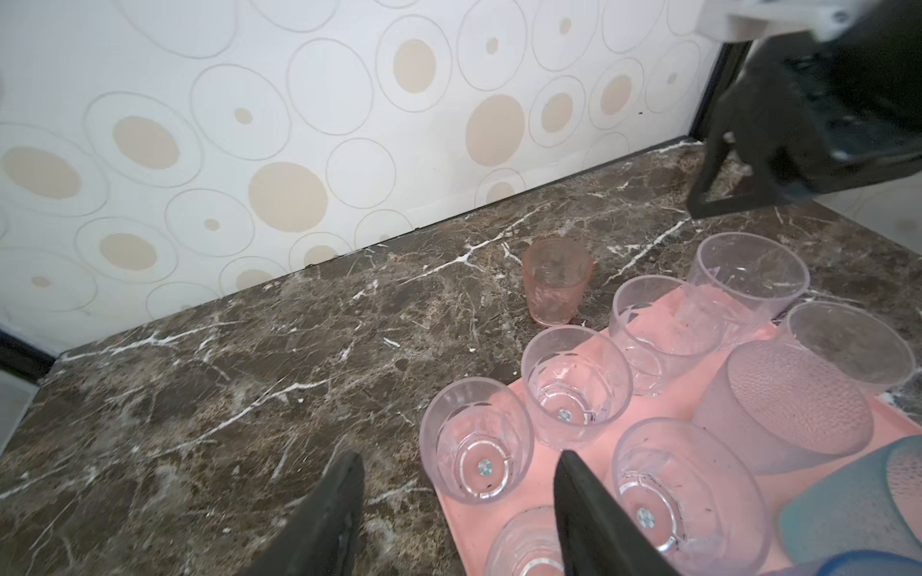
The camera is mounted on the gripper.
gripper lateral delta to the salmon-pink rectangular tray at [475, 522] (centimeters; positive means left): -1.8
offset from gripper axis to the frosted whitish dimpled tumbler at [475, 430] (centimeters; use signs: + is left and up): -2.1, -17.2
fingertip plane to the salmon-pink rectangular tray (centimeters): 10.1
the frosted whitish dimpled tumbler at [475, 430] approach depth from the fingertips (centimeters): 16.4
